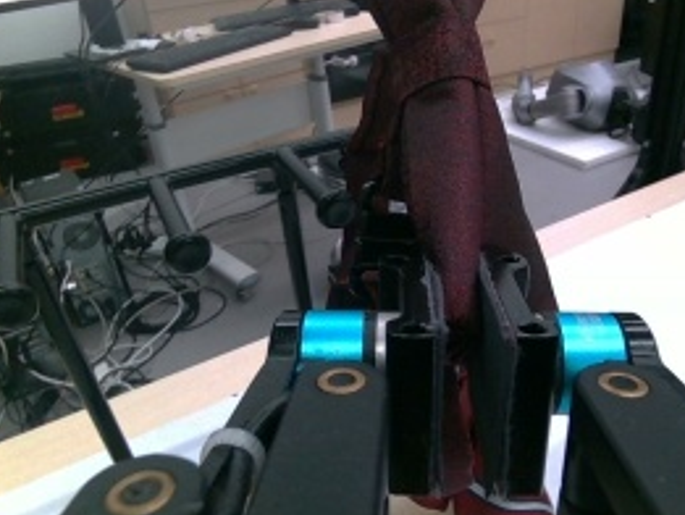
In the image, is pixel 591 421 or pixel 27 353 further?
pixel 27 353

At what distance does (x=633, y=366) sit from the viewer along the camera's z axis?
0.232ft

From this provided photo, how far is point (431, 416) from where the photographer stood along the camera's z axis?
3.22 inches

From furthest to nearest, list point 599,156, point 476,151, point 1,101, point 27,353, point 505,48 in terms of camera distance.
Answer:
point 505,48, point 1,101, point 599,156, point 27,353, point 476,151

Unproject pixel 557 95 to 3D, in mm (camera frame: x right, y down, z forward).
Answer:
(930, -697, 2389)

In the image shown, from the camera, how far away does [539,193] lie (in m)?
2.054

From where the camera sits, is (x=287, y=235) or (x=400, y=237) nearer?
(x=400, y=237)

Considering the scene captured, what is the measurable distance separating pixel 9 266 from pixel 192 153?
1.752 metres

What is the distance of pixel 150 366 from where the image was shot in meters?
1.482

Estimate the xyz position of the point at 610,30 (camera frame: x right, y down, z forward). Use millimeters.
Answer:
(1589, -1348, 3252)

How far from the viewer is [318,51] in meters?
1.463

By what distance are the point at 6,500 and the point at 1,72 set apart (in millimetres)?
2505

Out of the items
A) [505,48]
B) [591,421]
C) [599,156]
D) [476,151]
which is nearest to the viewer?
[591,421]

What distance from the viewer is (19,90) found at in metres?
2.398

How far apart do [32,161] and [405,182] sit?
279.1 cm

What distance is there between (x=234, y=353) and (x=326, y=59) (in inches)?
68.20

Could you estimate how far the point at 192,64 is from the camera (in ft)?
4.382

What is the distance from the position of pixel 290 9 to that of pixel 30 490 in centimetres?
171.8

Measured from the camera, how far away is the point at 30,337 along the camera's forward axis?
4.510 ft

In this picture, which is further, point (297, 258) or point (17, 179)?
point (17, 179)

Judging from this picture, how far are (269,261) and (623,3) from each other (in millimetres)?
2767

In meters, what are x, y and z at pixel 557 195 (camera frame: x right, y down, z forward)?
(0.783, -0.224, 2.010)

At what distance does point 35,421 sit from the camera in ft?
4.382
